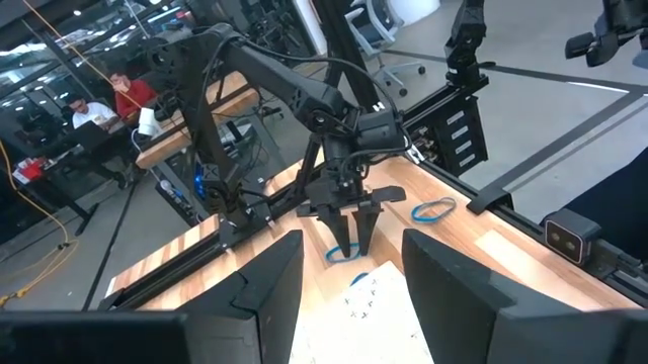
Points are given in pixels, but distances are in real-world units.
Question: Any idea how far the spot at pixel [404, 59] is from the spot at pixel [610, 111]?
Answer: About 2.26m.

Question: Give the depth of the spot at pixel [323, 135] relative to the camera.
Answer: About 0.52m.

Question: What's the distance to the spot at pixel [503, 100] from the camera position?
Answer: About 2.27m.

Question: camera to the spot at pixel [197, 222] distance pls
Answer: About 2.46m.

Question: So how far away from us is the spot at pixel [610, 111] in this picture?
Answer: About 1.74m.

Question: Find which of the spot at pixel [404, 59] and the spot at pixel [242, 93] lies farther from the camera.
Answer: The spot at pixel [404, 59].

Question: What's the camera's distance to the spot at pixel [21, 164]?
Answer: About 4.10m.

